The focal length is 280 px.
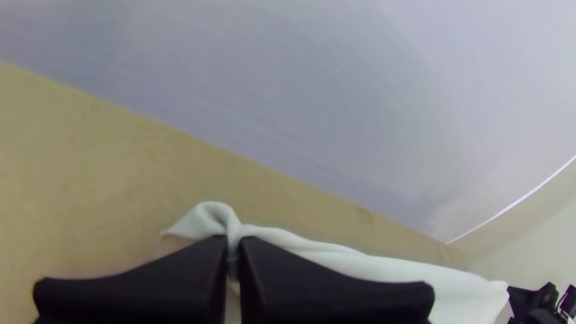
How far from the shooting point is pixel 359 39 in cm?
31.3

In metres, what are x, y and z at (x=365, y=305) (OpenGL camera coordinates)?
(0.013, -0.023, -0.041)

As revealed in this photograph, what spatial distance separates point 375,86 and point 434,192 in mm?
394

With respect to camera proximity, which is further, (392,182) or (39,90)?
(392,182)

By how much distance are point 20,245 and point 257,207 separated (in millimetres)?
185

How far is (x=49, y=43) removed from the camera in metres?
0.231

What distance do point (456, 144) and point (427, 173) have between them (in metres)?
0.097

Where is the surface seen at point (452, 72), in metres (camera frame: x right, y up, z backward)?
(0.256, 0.131, -0.363)

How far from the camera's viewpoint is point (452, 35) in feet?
1.025

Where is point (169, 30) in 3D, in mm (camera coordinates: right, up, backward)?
(-124, 148, -268)

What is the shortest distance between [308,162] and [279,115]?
119mm

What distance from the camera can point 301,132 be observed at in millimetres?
425

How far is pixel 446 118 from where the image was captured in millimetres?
438

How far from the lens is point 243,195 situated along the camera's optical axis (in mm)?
240

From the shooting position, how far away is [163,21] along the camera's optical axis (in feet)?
0.848

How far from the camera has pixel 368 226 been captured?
35.8cm

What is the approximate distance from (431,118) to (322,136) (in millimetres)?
195

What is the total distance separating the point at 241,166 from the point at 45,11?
0.967 feet

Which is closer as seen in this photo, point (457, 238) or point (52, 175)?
point (52, 175)

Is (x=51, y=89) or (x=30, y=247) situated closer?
(x=30, y=247)

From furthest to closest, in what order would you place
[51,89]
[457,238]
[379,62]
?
1. [457,238]
2. [379,62]
3. [51,89]

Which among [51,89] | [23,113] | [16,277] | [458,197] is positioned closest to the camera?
[16,277]

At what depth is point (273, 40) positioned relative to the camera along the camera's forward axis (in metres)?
0.303
